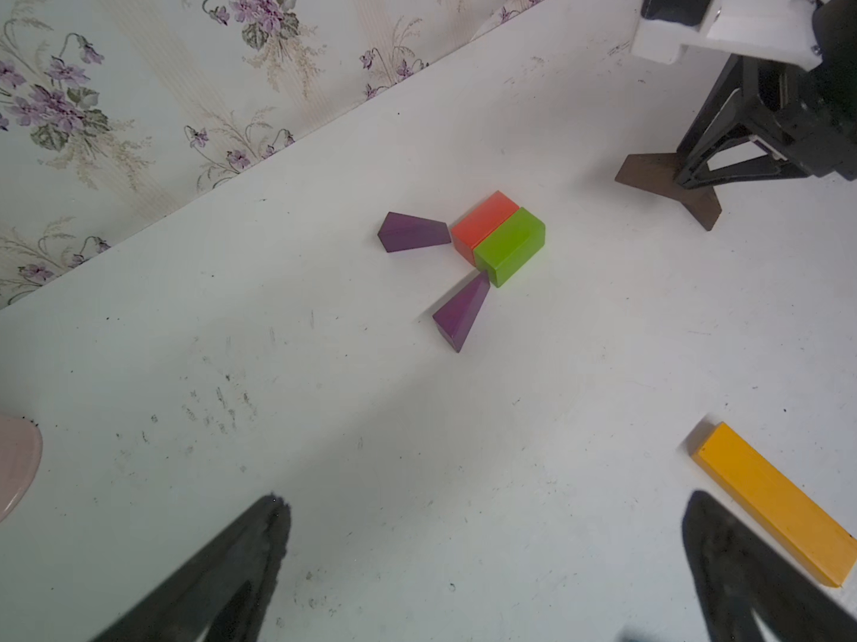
- How far forward of the tool tip is the red block @ (493, 212), along the tool axis? Roughly is fine.
- 29 cm.
- How much space is there between your fingertips and the green block @ (517, 239)? Roughly is fine.
- 26 cm.
- left or right of the jaws: the purple triangular wedge @ (406, 231)
- Left.
- What's the camera depth reading for the purple triangular wedge @ (406, 231)? Roughly is fine.
- 36 cm.
